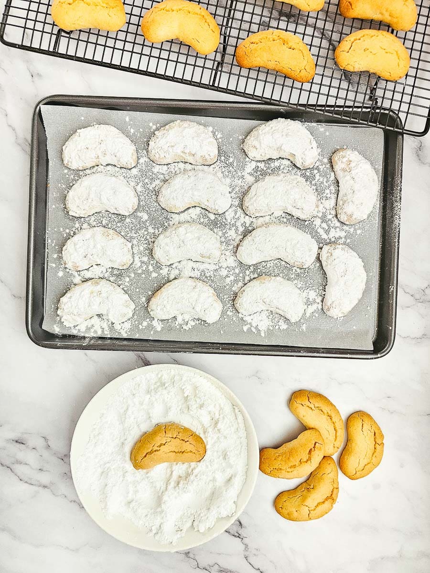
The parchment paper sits 30.0in from the camera.
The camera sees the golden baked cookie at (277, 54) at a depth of 27.3in.
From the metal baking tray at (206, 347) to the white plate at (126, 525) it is 8.3in.
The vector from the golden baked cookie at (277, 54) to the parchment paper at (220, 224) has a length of 7.4in.
